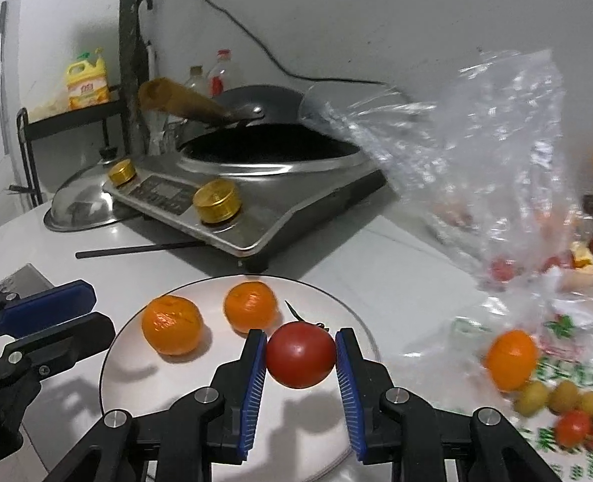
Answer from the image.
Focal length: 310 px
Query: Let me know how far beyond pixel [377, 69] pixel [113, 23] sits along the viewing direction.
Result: I'd say 20.9 cm.
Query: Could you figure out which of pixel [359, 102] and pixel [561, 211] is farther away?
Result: Pixel [359, 102] is the farther one.
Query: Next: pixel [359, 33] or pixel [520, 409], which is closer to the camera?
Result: Pixel [520, 409] is in front.
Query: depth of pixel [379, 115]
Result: I'd say 43.3 cm.
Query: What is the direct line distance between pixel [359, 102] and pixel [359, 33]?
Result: approx 23.9 cm
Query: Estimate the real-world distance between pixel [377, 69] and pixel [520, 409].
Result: Close to 61.8 cm.
